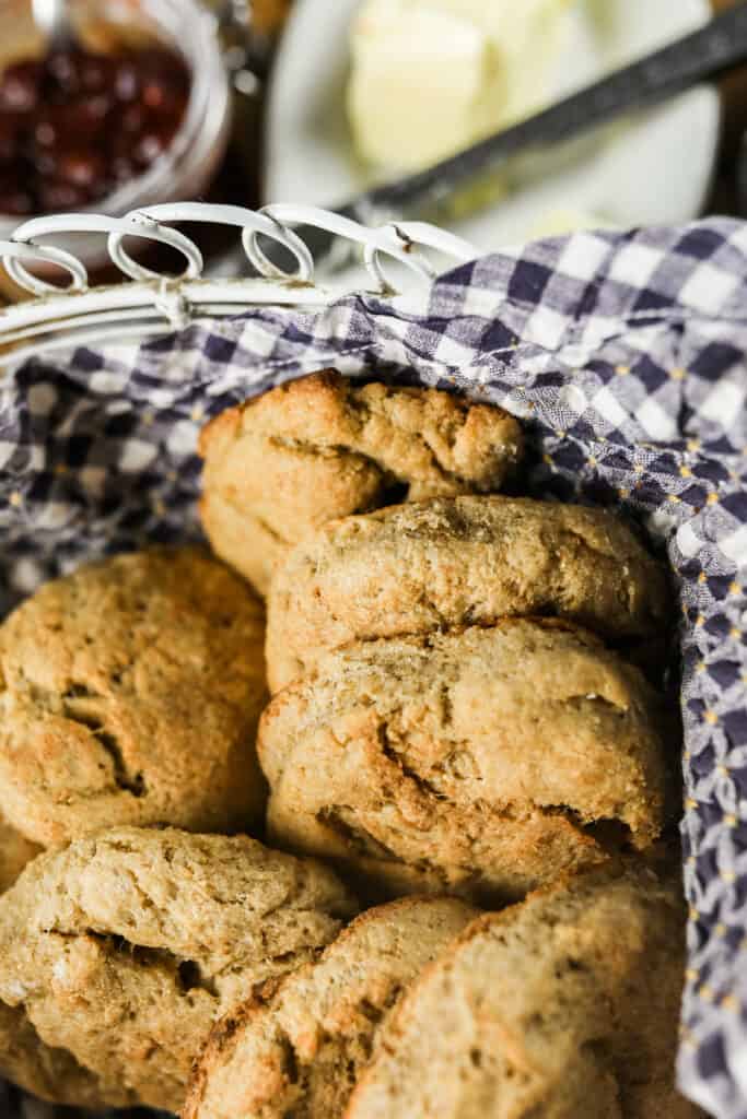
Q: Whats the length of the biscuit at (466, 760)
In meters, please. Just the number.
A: 0.07
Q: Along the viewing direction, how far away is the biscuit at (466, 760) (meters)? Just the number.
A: 0.29
